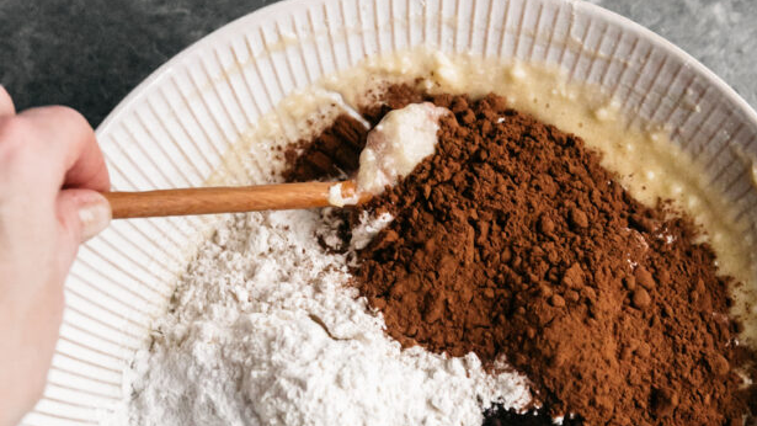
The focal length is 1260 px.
Tell me the distance from the viewpoint to the wooden spoon. Measure in inches. Use a full sentence.
Measured from the camera, the wooden spoon is 16.1 in away.
